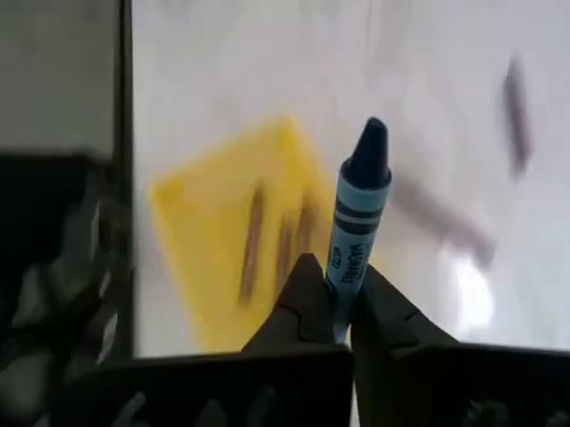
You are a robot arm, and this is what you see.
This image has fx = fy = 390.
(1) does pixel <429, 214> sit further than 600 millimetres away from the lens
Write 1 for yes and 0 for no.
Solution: 0
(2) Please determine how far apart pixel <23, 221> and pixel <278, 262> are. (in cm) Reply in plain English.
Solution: Pixel <23, 221> and pixel <278, 262> sit about 25 centimetres from each other.
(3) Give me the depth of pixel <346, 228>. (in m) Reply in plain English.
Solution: In this image, the depth of pixel <346, 228> is roughly 0.07 metres.
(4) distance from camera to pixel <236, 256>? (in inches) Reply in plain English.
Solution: The range from the camera to pixel <236, 256> is 12 inches.
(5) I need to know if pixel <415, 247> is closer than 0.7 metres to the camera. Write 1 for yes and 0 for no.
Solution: 1
